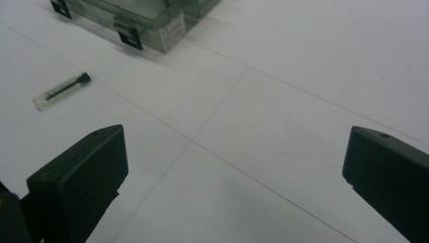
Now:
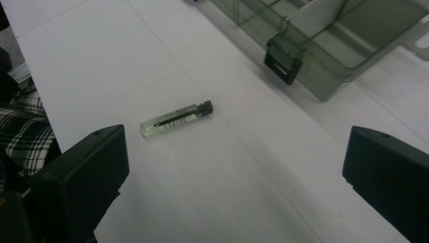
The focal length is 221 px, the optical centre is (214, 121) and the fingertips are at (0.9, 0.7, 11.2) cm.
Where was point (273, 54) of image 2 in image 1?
[120, 31]
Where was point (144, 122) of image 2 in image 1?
[35, 97]
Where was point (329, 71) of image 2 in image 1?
[147, 28]
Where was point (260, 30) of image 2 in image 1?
[108, 20]
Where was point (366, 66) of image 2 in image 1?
[167, 18]
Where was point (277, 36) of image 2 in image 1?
[116, 18]
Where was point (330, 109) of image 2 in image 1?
[171, 57]
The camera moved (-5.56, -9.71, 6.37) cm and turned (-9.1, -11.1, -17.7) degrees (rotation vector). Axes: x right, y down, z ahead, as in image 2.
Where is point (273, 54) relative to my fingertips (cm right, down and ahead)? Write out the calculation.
In image 1: (120, 31)
Lens distortion: small
Without the rotation = (120, 31) rotated by (9.1, 11.1, 17.7) degrees = (198, -26)
Shift in y = -26 - 54 = -80 px
Pixels from centre = -26 - 121 = -147 px
Depth = (focal length * move down - pixels from centre * move ahead) / shift = (221 * (-9.71) - (-147) * 6.37) / (-80) = (-2145.91 - (-936.39)) / (-80) = -1209.52 / (-80) = 15.1 cm
Right of the camera = (x - centre x) * depth / focal length = (273 - 214) * 15.1 / 221 = 4.0 cm
Down from the camera = (y - centre y) * depth / focal length = (54 - 121) * 15.1 / 221 = -4.6 cm
Offset = (right, down, depth) - fingertips = (4.0, -4.6, 15.1) - (0.9, 0.7, 11.2) = (3.1, -5.3, 3.9) cm
Is that point where the fingertips would close? no
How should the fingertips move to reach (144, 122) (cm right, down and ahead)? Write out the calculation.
In image 1: (35, 97)
Lens distortion: small
Without the rotation = (35, 97) rotated by (9.1, 11.1, 17.7) degrees = (109, 22)
Shift in y = 22 - 122 = -100 px
Pixels from centre = 22 - 121 = -99 px
Depth = (focal length * move down - pixels from centre * move ahead) / shift = (221 * (-9.71) - (-99) * 6.37) / (-100) = (-2145.91 - (-630.63)) / (-100) = -1515.28 / (-100) = 15.2 cm
Right of the camera = (x - centre x) * depth / focal length = (144 - 214) * 15.2 / 221 = -4.8 cm
Down from the camera = (y - centre y) * depth / focal length = (122 - 121) * 15.2 / 221 = 0.1 cm
Offset = (right, down, depth) - fingertips = (-4.8, 0.1, 15.2) - (0.9, 0.7, 11.2) = (-5.7, -0.6, 4.0) cm
Is that point where the fingertips would close? no
